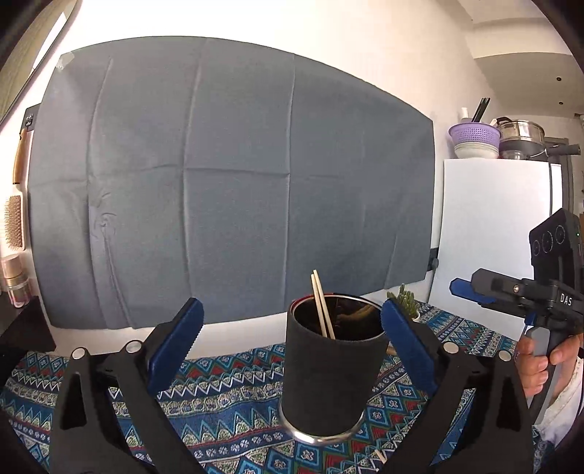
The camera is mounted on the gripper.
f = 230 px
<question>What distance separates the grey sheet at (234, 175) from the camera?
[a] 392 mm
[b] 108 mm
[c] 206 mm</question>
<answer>[a]</answer>
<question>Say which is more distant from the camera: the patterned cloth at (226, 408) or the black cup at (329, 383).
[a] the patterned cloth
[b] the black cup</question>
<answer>[a]</answer>
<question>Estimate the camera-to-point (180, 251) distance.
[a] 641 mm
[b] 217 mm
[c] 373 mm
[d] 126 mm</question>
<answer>[c]</answer>
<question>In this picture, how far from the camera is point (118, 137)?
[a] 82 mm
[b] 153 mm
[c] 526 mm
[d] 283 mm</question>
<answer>[d]</answer>
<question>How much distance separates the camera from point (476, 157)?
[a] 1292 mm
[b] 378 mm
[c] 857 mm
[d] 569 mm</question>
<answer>[d]</answer>
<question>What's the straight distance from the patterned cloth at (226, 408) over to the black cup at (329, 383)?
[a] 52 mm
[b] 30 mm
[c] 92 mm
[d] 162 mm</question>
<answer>[d]</answer>
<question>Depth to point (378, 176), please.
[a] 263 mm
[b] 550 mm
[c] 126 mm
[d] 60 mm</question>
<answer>[b]</answer>
